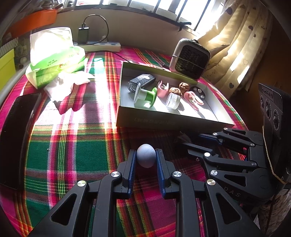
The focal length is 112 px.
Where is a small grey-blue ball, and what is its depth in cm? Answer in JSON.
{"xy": [145, 157], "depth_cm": 10.7}
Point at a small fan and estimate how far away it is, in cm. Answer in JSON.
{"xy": [191, 60], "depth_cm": 28.4}
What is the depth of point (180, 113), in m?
0.203
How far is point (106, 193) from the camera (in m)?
0.057
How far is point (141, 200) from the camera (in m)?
0.097
